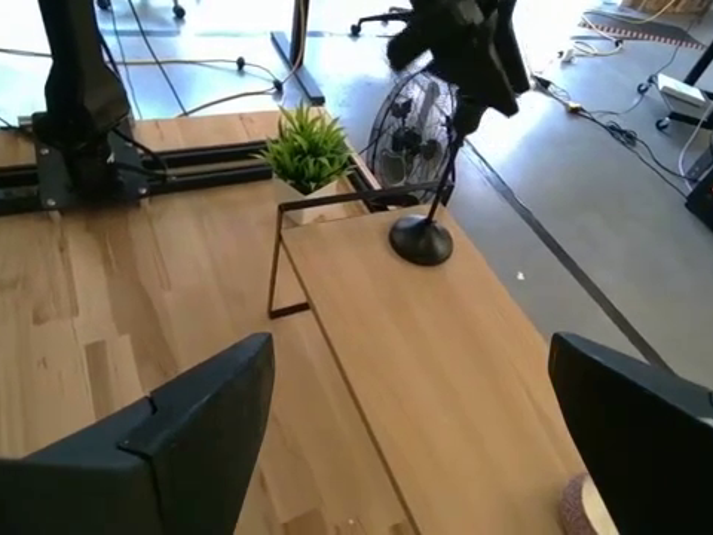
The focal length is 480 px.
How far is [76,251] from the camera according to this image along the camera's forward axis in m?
0.60

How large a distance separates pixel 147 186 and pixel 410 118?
4.323 ft

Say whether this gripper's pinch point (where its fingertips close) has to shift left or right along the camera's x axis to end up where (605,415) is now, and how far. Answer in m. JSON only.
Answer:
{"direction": "right", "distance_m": 0.030}

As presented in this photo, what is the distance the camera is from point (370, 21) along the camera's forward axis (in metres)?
3.22

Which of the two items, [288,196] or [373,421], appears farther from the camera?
[288,196]

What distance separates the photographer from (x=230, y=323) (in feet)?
1.89

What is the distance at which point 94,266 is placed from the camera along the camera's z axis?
59.4 centimetres

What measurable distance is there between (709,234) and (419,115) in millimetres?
1787

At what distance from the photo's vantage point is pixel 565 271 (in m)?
2.04

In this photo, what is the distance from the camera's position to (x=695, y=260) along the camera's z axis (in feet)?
7.43

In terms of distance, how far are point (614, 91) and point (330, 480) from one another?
3790 millimetres

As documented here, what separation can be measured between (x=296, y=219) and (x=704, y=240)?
255.0 centimetres

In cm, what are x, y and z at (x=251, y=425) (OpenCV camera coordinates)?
(-2.0, 3.0, 9.2)

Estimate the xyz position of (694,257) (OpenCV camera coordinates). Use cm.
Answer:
(166.3, -4.8, 228.1)

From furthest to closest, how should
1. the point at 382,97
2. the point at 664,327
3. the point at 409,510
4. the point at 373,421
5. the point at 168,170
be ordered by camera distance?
the point at 382,97, the point at 664,327, the point at 168,170, the point at 373,421, the point at 409,510

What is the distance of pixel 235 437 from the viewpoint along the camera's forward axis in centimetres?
8.4

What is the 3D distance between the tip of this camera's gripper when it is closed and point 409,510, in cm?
27.0

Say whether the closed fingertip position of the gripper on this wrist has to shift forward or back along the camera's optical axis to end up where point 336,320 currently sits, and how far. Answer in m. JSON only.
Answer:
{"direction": "forward", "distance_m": 0.318}

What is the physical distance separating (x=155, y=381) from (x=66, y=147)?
1.019 ft

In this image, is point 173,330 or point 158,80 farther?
point 158,80

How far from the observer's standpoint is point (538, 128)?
285.5 centimetres

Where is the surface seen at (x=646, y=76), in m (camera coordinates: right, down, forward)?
(2.306, -1.516, 3.694)

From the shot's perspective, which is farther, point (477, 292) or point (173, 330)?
point (173, 330)

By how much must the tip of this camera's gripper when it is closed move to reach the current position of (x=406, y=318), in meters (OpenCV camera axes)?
(0.031, 0.029, 0.333)

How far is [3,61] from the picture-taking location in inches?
88.71

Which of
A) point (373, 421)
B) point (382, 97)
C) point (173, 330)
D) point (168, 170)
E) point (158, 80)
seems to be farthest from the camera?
point (382, 97)

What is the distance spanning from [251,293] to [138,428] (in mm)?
554
